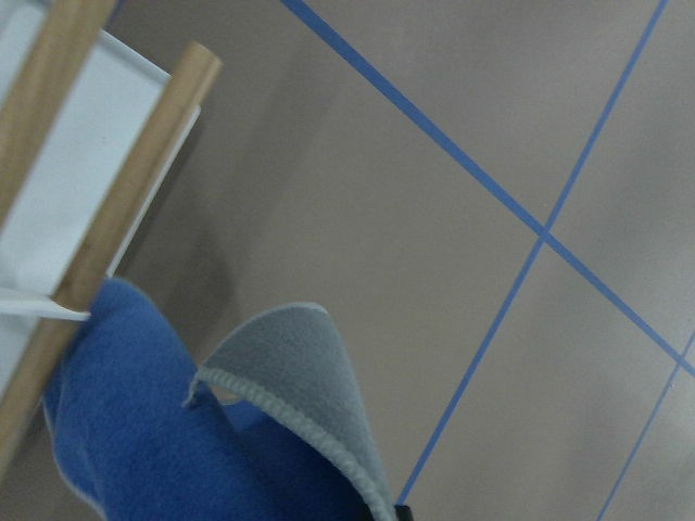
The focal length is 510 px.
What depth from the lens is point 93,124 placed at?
279mm

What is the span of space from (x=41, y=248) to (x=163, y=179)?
0.077 meters

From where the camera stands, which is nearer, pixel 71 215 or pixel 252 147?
pixel 71 215

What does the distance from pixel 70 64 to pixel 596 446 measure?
707 millimetres

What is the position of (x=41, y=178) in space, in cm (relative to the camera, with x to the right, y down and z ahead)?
(-16.6, -4.6, 27.3)

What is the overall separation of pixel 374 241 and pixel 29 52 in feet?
0.878

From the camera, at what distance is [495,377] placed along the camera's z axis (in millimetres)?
514

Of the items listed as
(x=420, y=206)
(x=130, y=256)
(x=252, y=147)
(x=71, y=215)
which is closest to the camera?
(x=71, y=215)

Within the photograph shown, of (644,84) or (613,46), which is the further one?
(644,84)

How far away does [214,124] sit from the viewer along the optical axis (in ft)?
1.029

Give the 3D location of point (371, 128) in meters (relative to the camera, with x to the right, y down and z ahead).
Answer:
(0.018, -0.099, 0.371)

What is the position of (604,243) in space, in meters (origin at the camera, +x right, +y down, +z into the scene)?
(0.281, -0.022, 0.554)

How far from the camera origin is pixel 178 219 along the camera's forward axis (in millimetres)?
317

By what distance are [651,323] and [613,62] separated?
34.3cm

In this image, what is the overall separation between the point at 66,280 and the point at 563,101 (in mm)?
437

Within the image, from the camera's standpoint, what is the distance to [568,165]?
1.615ft

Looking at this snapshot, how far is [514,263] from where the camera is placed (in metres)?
0.487

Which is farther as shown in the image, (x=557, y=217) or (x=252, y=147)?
(x=557, y=217)

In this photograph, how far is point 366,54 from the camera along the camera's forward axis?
35.5 cm

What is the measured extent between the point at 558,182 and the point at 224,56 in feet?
1.112

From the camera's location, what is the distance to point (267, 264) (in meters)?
0.355

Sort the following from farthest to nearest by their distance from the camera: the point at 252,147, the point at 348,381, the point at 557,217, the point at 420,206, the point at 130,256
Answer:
the point at 557,217
the point at 420,206
the point at 252,147
the point at 130,256
the point at 348,381

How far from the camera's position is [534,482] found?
600 millimetres
